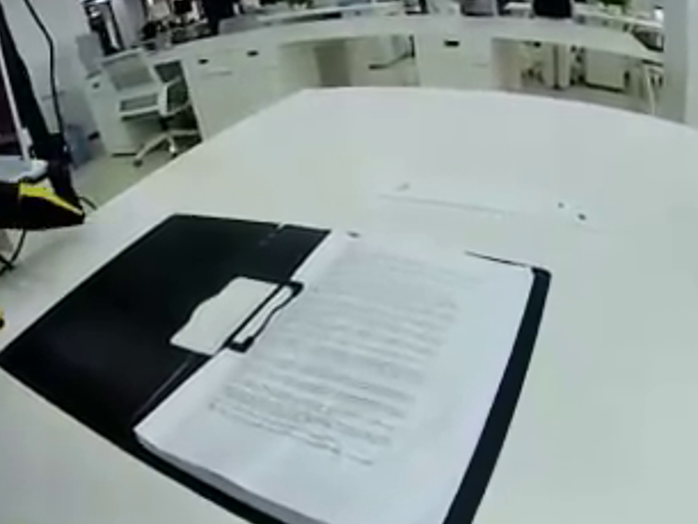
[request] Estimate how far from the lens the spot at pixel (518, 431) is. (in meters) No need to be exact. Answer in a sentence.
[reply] Along the camera's viewing axis, the spot at pixel (518, 431) is 0.29 m out.
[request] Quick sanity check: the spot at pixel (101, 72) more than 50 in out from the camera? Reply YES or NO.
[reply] YES
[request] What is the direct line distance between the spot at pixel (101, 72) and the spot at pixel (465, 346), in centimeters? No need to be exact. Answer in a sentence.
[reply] The estimated distance from the spot at pixel (465, 346) to the spot at pixel (101, 72) is 359 cm.
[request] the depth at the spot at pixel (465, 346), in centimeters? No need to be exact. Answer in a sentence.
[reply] In camera coordinates, the spot at pixel (465, 346) has a depth of 35 cm.
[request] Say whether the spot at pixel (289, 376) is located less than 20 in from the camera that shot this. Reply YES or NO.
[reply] YES
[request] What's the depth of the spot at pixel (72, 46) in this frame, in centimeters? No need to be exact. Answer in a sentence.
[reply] From where the picture was taken, the spot at pixel (72, 46) is about 359 cm away.
